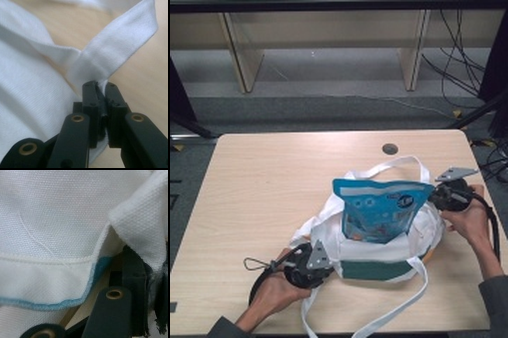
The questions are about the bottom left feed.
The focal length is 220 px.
### Guess how far the spot at pixel <47, 240> is from the lens.
Approximately 104 millimeters.

### camera to the spot at pixel <131, 238> distance pls
Approximately 84 millimeters.

### the depth at the spot at pixel <39, 241>?
Approximately 105 millimeters.

### Estimate depth: the spot at pixel <61, 300>.
Approximately 94 millimeters.

